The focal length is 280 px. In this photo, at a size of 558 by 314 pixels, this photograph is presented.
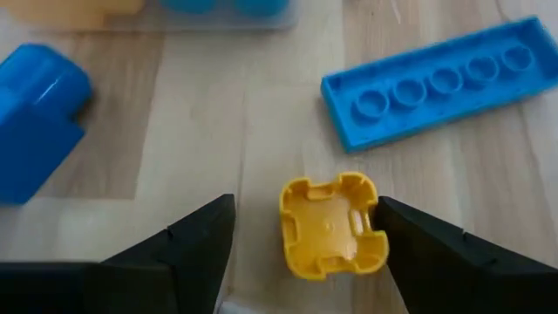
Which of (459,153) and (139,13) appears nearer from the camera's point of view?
(459,153)

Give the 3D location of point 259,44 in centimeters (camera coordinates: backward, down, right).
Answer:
(-13.5, -5.5, -0.9)

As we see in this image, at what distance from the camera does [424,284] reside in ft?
0.249

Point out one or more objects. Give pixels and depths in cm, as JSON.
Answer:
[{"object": "yellow block", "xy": [333, 226], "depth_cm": 10.0}]

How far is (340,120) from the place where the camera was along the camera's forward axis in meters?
0.110

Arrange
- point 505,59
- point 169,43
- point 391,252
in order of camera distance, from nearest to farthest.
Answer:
point 391,252, point 505,59, point 169,43

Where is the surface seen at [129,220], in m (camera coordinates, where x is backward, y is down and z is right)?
(-0.113, 0.025, -0.060)

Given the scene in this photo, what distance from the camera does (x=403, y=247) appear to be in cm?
8.6

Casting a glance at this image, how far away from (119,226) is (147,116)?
4.8cm

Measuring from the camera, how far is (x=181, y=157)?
12.0cm

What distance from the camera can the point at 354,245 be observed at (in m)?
0.098

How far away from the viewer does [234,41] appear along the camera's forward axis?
0.447 feet

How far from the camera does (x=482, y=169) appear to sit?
0.115 meters

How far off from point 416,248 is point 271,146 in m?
0.066

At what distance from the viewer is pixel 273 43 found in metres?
0.135

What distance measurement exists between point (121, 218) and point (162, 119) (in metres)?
0.045

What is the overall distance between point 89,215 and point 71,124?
0.126 ft

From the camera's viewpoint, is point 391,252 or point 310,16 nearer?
point 391,252
